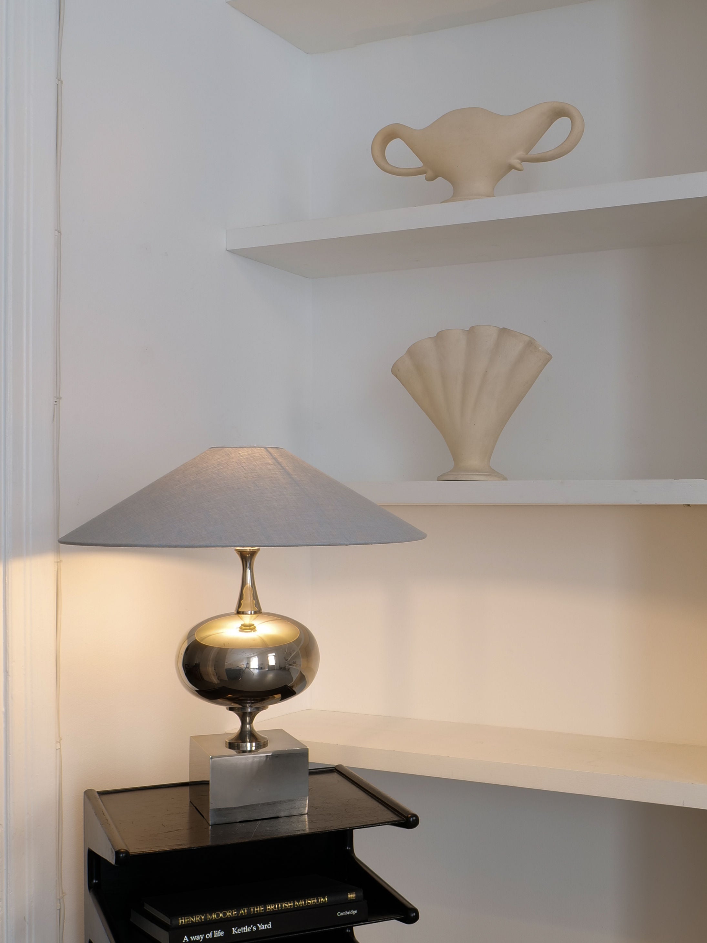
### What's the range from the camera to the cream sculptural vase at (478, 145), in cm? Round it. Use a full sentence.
From where the picture was taken, the cream sculptural vase at (478, 145) is about 211 cm away.

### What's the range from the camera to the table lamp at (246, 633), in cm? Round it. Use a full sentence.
From where the picture was taken, the table lamp at (246, 633) is about 180 cm away.

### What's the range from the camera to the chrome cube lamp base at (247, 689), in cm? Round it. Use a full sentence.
From where the picture was taken, the chrome cube lamp base at (247, 689) is about 177 cm away.

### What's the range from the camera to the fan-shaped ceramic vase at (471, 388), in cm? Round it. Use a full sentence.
From where the picture was taken, the fan-shaped ceramic vase at (471, 388) is about 213 cm away.

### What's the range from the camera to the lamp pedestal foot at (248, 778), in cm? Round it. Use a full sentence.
From where the picture was taken, the lamp pedestal foot at (248, 778) is about 178 cm away.

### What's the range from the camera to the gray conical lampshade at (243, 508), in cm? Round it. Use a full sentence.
From where the picture was taken, the gray conical lampshade at (243, 508) is about 167 cm away.

